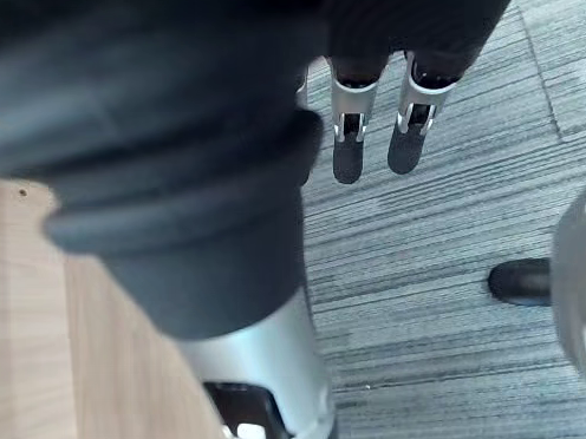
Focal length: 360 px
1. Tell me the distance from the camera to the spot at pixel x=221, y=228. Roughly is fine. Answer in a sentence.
That's 47 millimeters.
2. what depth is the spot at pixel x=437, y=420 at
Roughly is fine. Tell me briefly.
509 millimeters, roughly.
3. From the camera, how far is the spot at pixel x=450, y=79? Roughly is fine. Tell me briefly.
135 millimeters or so.
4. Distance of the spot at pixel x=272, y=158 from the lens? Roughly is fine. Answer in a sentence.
The depth is 49 millimeters.
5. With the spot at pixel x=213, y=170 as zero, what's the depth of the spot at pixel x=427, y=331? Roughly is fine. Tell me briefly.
Approximately 496 millimeters.
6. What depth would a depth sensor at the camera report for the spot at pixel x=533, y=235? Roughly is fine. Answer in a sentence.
Its depth is about 515 millimeters.
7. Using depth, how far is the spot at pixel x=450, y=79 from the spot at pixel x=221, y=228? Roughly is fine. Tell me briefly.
Straight line: 122 millimeters.
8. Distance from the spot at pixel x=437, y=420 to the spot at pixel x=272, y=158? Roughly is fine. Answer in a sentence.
It's about 599 millimeters.
